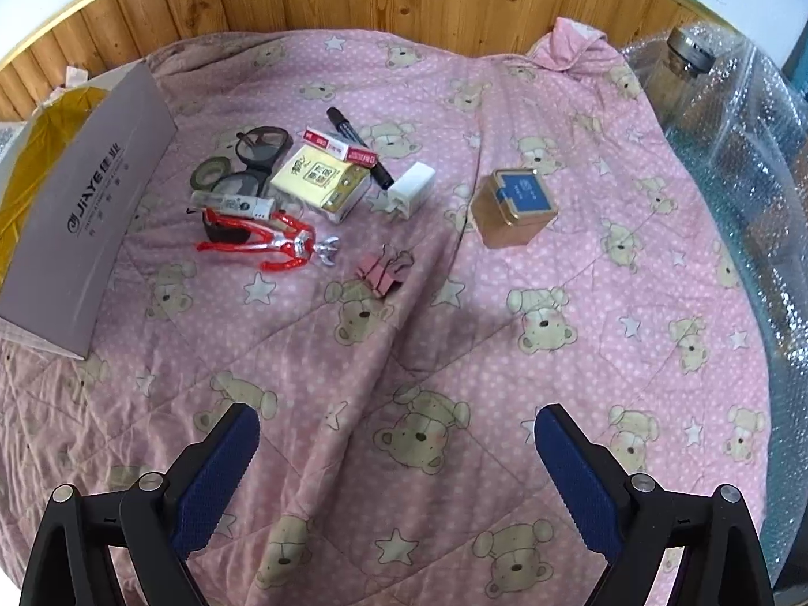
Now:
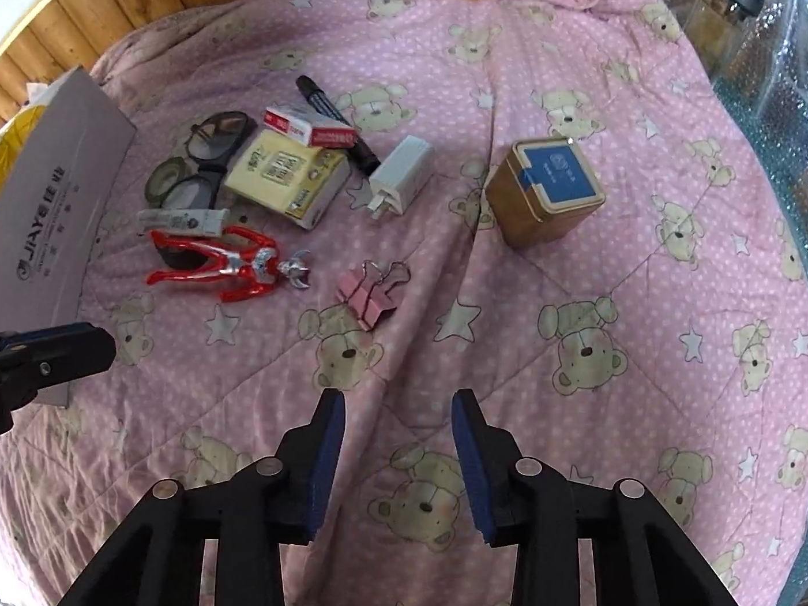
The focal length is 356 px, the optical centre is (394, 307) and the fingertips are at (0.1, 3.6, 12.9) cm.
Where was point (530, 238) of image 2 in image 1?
[502, 240]
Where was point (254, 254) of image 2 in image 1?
[296, 235]
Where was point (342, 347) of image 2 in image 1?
[359, 309]
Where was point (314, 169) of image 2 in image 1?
[346, 179]
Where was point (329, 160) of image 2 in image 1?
[358, 173]
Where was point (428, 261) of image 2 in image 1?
[428, 249]
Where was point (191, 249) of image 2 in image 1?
[240, 227]
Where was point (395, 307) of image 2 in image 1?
[402, 281]
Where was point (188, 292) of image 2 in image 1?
[230, 262]
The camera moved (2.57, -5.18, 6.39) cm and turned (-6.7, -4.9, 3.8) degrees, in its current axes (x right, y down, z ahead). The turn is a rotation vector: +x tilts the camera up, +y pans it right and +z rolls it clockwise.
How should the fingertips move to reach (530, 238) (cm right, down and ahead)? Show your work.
In image 1: (502, 240)
Lens distortion: small
Corrected for the turn = (502, 240) rotated by (6.7, 4.9, -3.8) degrees = (534, 184)
Disparity in y = 184 - 238 = -54 px
Pixels from centre = 184 - 307 = -123 px
Depth = (focal length * move down - pixels from centre * move ahead) / disparity = (356 * (-5.18) - (-123) * 6.39) / (-54) = (-1844.08 - (-785.97)) / (-54) = -1058.11 / (-54) = 19.6 cm
Right of the camera ≈ 8.0 cm
Down from the camera ≈ -4.0 cm
Offset = (right, down, depth) - fingertips = (8.0, -4.0, 19.6) - (0.1, 3.6, 12.9) = (7.9, -7.6, 6.7) cm
Would closing now pinch that exact spot? no
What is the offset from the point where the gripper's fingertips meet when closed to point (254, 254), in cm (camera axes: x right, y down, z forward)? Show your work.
In image 1: (296, 235)
Lens distortion: small
Corrected for the turn = (296, 235) rotated by (6.7, 4.9, -3.8) degrees = (320, 198)
Disparity in x = 320 - 254 = 66 px
Pixels from centre = 320 - 394 = -74 px
Depth = (focal length * move right - pixels from centre * move ahead) / disparity = (356 * 2.57 - (-74) * 6.39) / 66 = (914.92 - (-472.86)) / 66 = 1387.78 / 66 = 21.0 cm
Right of the camera ≈ -8.9 cm
Down from the camera ≈ -3.3 cm
Offset = (right, down, depth) - fingertips = (-8.9, -3.3, 21.0) - (0.1, 3.6, 12.9) = (-9.0, -6.9, 8.1) cm
Would closing now pinch that exact spot? no
